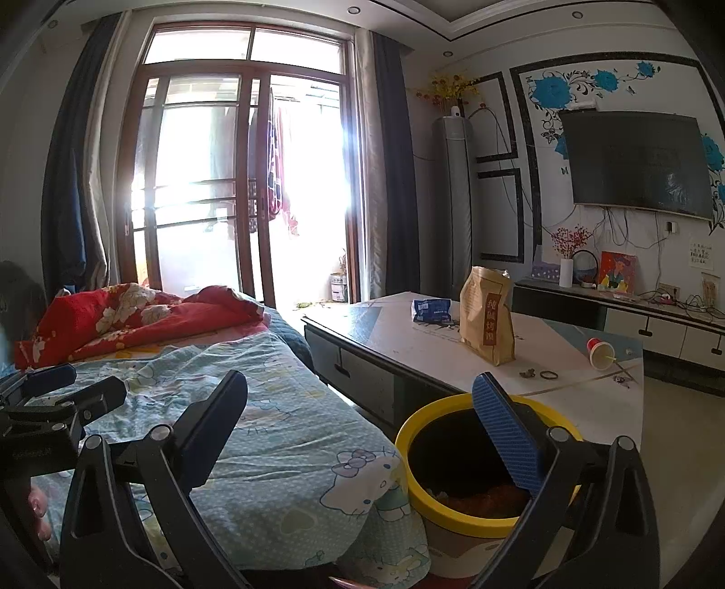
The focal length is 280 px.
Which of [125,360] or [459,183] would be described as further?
[459,183]

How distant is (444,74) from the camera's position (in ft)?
6.81

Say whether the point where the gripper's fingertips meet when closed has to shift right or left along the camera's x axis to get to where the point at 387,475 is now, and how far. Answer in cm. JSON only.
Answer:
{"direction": "right", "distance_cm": 2.5}

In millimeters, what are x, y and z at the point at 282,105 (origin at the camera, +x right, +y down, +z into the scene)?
(-762, -1874, 2158)

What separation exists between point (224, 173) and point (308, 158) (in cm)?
110.5

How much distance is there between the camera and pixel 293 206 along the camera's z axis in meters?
2.49

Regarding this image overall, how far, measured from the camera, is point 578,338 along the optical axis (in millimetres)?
751

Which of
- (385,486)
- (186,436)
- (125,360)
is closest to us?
(186,436)

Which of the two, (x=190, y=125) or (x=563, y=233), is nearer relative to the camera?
(x=190, y=125)

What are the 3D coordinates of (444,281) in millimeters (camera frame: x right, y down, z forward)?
(725, -145, 2324)

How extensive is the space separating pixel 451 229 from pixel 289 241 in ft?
4.93

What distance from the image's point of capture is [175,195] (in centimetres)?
140.9

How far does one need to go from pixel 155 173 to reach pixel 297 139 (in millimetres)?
1484

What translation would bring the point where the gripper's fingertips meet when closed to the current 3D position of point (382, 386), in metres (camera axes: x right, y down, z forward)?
(0.069, 0.246, 0.725)

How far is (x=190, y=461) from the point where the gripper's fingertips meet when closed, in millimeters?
87

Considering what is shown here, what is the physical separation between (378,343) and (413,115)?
2.10 meters

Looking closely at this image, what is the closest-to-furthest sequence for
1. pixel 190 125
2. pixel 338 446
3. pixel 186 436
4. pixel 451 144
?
pixel 186 436, pixel 338 446, pixel 190 125, pixel 451 144

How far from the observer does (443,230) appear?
223.4 cm

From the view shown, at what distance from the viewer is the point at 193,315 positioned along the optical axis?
0.64 metres

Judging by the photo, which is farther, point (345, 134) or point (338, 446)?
point (345, 134)

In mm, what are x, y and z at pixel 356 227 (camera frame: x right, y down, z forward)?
(-34, -558, 2146)

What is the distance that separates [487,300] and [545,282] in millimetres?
1455

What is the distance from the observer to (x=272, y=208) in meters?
2.16

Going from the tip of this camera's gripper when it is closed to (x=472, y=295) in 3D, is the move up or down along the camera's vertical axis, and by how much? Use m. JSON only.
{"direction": "up", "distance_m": 0.043}

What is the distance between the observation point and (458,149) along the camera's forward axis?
1.97m

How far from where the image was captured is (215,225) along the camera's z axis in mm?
1622

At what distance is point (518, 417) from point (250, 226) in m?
1.90
